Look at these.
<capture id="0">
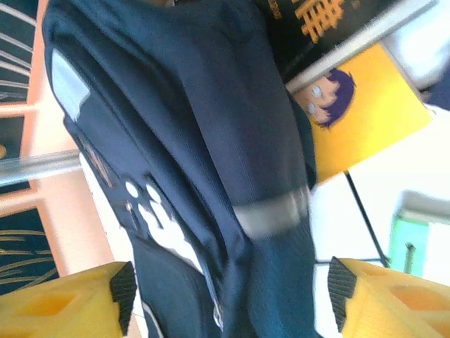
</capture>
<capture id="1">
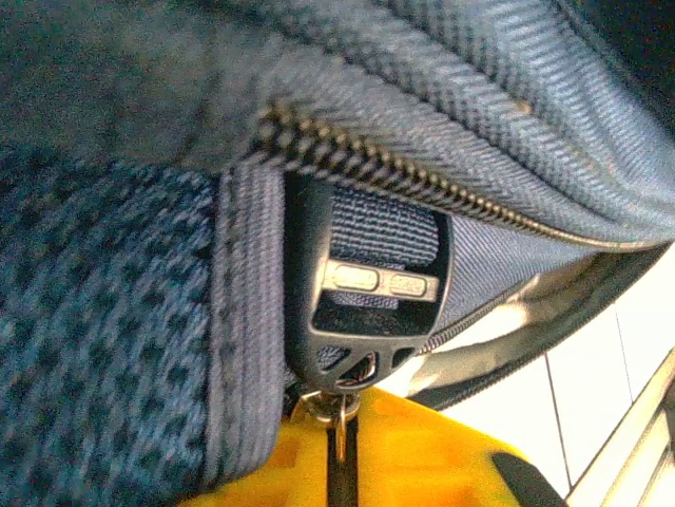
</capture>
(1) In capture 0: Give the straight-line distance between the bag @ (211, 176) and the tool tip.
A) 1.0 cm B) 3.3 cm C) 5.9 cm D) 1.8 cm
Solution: C
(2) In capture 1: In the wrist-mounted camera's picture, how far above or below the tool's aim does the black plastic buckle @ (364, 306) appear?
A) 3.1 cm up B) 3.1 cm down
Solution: A
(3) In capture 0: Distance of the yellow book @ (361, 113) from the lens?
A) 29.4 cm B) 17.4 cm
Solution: B
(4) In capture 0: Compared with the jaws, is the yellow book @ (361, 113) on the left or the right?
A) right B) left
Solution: A
